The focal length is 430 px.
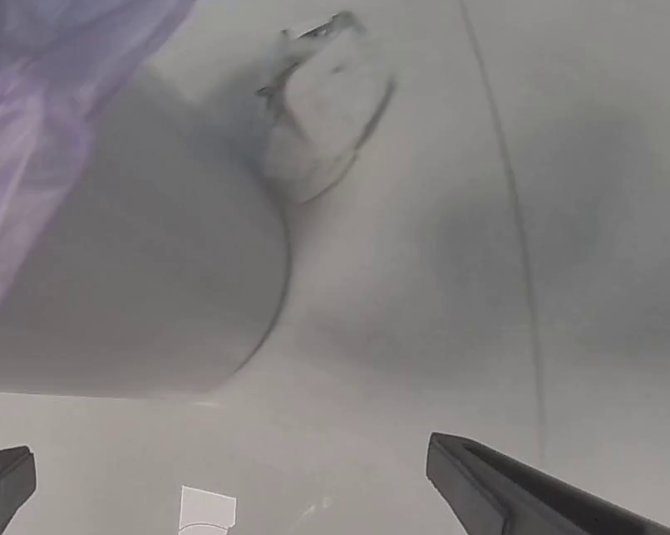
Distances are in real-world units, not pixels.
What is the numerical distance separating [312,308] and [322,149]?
0.315ft

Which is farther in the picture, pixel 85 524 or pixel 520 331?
pixel 85 524

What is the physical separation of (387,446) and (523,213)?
0.479ft

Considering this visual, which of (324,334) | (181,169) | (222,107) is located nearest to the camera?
(181,169)

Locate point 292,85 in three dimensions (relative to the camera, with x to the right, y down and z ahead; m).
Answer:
(-0.020, -0.094, 0.212)

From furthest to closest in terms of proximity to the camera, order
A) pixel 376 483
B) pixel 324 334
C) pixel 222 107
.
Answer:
pixel 222 107, pixel 324 334, pixel 376 483

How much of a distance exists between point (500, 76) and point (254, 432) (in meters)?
0.274

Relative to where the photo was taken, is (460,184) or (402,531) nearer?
(402,531)

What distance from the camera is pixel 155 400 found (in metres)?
0.281

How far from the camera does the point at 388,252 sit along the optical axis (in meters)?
0.259

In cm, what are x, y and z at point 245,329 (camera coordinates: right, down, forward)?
(-5.1, 3.6, 24.7)

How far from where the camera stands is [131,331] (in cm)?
18.2

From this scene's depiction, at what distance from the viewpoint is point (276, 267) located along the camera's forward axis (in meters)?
0.264

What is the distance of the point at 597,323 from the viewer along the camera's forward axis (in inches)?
8.20

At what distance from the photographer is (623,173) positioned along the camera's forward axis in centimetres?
22.3

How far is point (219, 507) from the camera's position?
240 millimetres

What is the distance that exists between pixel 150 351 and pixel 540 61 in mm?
294

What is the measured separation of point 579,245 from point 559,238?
0.037 feet

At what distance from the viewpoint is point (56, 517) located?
274mm

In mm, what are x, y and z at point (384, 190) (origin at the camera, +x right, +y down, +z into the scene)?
(32, -48, 272)

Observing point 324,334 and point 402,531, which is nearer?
point 402,531

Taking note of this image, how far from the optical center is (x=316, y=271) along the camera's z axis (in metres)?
0.272

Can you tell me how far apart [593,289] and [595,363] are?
0.122 feet
